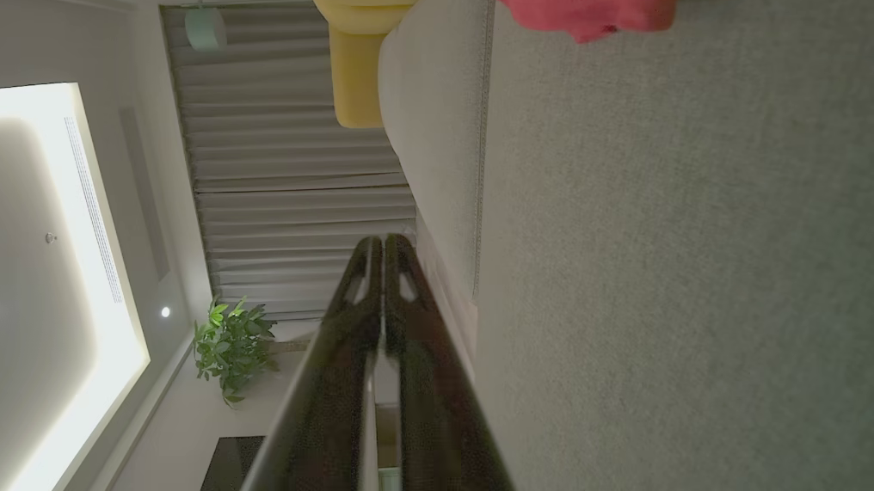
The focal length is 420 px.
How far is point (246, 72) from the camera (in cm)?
347.9
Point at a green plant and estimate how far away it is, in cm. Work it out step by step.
Position in the image: (235, 334)
Edge pixels: (199, 376), (267, 319)
Size in pixels = sqrt((267 - 199)^2 + (376 - 319)^2) = 89 px
Real size ≈ 68.1 cm
Distance = focal length * real size / size in pixels = 420 * 68.1 / 89 = 321.4 cm
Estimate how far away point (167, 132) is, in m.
3.53
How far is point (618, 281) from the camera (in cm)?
18.4
